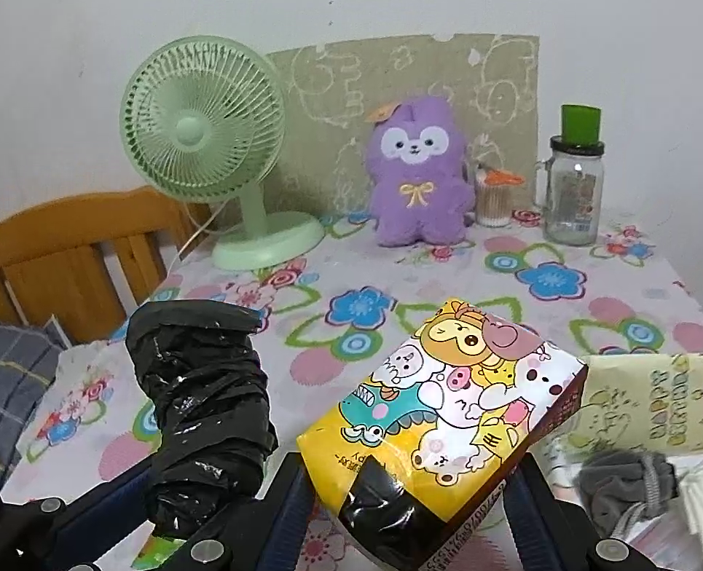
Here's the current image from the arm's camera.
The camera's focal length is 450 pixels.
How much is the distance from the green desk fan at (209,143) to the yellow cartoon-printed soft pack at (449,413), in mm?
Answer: About 468 mm
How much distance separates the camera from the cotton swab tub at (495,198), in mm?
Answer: About 600 mm
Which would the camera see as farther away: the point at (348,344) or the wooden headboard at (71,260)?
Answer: The wooden headboard at (71,260)
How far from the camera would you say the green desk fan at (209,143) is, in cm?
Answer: About 48.6 cm
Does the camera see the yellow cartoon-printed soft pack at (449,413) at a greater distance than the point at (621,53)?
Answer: Nope
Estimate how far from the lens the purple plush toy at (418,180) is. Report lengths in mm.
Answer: About 569 mm
